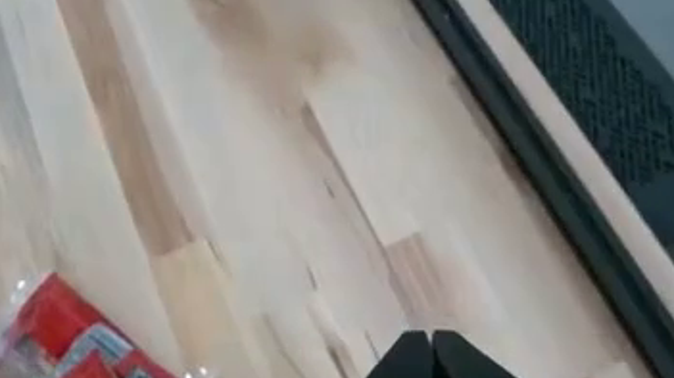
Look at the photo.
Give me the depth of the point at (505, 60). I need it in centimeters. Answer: The camera is 40.1 centimeters from the point at (505, 60).
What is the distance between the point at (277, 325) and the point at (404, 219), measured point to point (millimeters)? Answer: It comes to 97 millimeters.
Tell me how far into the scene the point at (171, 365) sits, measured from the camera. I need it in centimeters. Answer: Somewhere near 35.0 centimeters.
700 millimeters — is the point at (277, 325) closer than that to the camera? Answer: Yes
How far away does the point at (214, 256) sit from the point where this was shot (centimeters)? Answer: It's about 37.7 centimeters away.
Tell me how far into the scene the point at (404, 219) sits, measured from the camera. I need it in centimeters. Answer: The depth is 37.2 centimeters.
